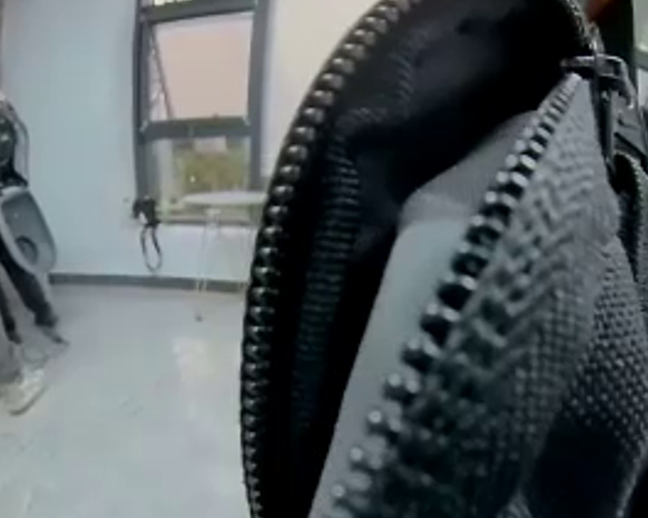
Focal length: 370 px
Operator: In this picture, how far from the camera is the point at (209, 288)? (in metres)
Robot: 2.51m
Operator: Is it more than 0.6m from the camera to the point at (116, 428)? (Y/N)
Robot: Y
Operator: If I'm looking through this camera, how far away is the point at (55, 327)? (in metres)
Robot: 1.96m
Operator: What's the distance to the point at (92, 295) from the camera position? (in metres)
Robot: 2.48m
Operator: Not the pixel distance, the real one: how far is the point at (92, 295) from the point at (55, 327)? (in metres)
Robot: 0.54m
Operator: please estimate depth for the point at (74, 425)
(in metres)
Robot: 1.18m
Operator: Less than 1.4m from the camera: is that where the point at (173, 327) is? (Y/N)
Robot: N
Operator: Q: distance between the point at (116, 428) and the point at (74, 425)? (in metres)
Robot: 0.18m
